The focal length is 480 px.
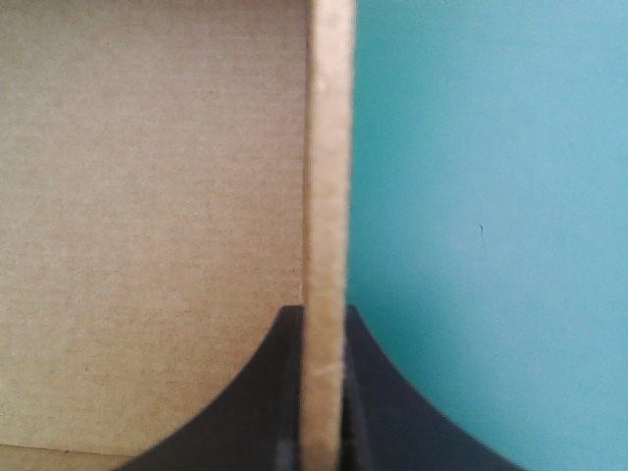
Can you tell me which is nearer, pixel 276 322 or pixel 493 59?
pixel 276 322

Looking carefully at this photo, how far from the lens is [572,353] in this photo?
300mm

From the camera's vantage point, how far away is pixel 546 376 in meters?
0.30

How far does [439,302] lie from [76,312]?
0.24 meters

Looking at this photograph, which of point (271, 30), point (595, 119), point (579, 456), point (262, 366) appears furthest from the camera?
point (595, 119)

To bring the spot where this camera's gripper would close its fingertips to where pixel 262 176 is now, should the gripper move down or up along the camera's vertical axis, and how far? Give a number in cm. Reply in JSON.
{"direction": "up", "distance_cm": 4.4}

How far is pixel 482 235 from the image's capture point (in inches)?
13.42

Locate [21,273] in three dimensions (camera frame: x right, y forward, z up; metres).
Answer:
(-0.097, 0.163, -0.020)

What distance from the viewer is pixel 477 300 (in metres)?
0.33

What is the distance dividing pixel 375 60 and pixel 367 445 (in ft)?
1.30

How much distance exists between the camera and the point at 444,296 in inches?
13.06

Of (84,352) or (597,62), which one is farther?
(597,62)

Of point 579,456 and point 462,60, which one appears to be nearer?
point 579,456

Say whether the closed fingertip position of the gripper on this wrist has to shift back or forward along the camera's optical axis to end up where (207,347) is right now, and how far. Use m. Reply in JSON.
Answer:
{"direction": "forward", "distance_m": 0.036}

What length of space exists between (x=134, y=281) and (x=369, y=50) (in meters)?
0.34

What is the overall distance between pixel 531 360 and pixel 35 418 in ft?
0.88

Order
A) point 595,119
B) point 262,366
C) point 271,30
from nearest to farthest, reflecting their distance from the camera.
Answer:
point 262,366 < point 271,30 < point 595,119

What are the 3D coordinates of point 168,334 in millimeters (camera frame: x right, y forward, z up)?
(-47, 159, -40)

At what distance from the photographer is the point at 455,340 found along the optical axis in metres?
0.32

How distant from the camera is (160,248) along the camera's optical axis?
157 millimetres

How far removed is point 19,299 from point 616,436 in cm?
31.1

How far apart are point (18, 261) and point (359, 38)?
0.35 m

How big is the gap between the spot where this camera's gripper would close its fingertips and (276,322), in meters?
0.02

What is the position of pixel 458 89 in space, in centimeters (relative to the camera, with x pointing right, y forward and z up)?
(11.6, 38.9, 9.8)

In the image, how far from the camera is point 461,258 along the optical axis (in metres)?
0.34

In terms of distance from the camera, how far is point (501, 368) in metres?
0.31

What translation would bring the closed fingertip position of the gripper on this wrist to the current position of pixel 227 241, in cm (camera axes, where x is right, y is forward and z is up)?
(-2.9, 3.4, 2.3)
